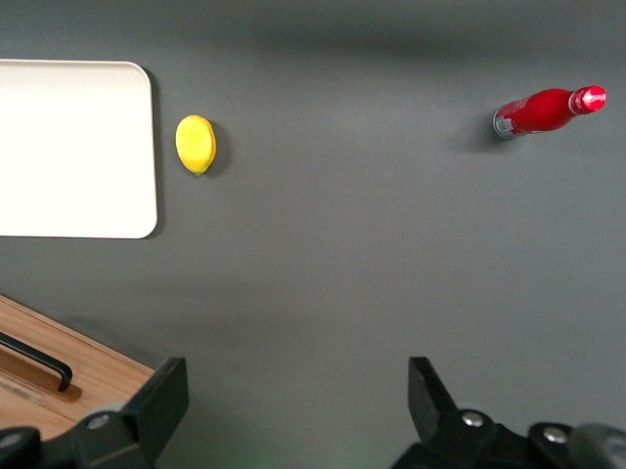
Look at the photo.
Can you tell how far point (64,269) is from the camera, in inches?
24.4 inches, roughly.

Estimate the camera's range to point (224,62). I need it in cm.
I'd say 56.8 centimeters.

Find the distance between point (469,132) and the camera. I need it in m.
Its depth is about 0.585 meters.

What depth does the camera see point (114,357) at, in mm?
The camera is 628 millimeters from point (114,357).

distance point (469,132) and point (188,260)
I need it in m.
Straight line: 0.494 meters.

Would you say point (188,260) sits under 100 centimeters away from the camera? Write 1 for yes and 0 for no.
1

